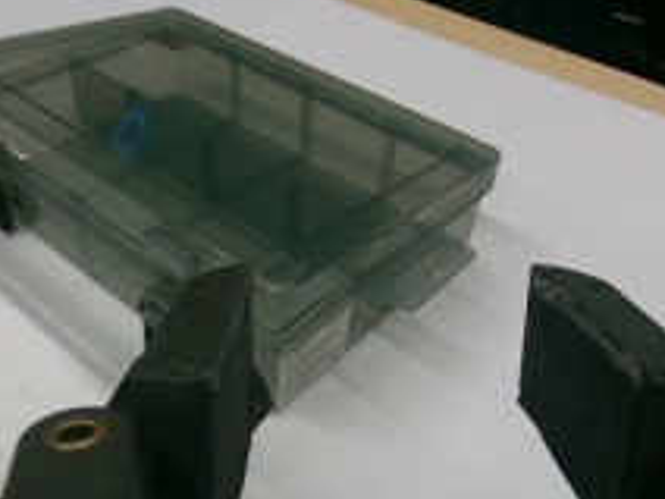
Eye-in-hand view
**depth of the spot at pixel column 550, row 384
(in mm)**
93 millimetres

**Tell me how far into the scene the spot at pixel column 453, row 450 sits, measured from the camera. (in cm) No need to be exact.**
22 centimetres

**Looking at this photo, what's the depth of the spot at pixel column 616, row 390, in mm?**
75 millimetres

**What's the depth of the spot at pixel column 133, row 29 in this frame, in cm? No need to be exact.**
34 centimetres

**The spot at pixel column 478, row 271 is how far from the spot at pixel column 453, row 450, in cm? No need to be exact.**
9 centimetres

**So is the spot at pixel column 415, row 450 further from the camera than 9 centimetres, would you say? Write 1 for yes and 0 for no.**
1

